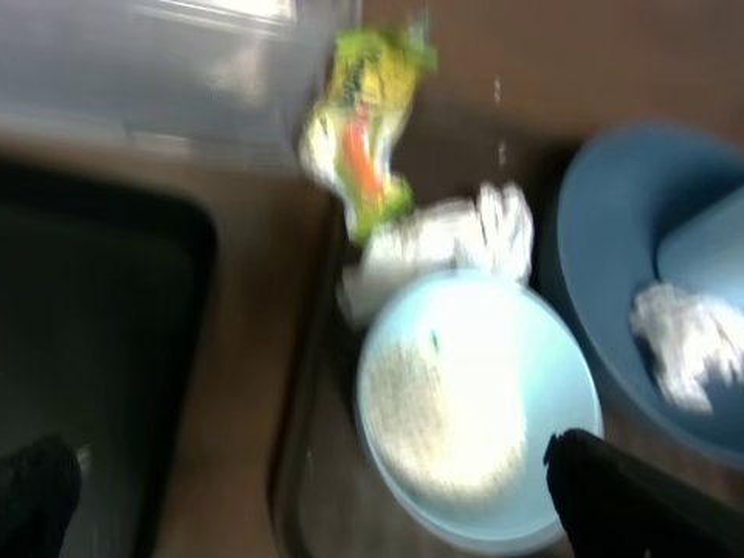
From the end effector fingertips to the grains at 430,409 it is 6.6 inches.
